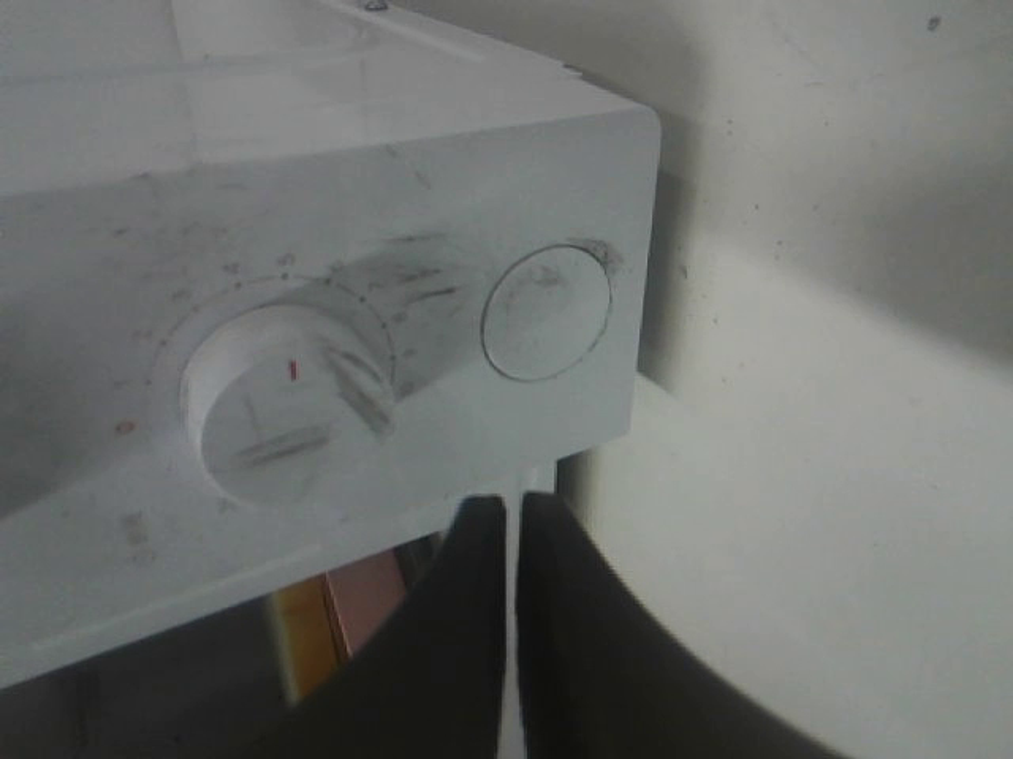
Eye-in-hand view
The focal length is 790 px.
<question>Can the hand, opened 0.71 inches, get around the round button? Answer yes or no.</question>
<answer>No.</answer>
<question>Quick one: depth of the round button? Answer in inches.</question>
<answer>7.1 inches.</answer>
